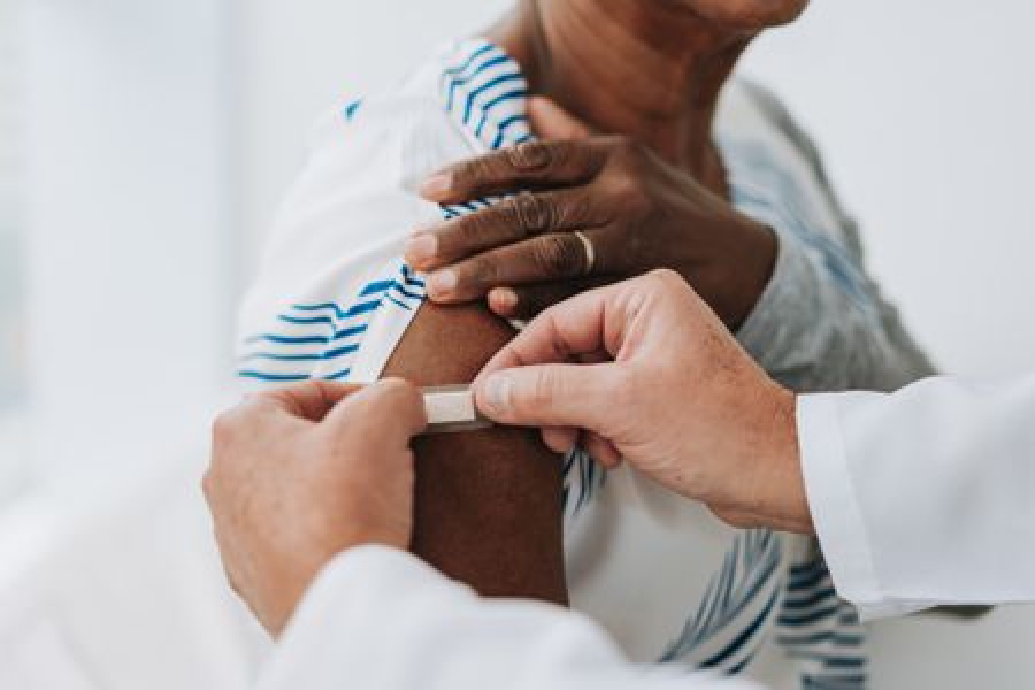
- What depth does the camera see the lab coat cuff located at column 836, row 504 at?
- 0.80 metres.
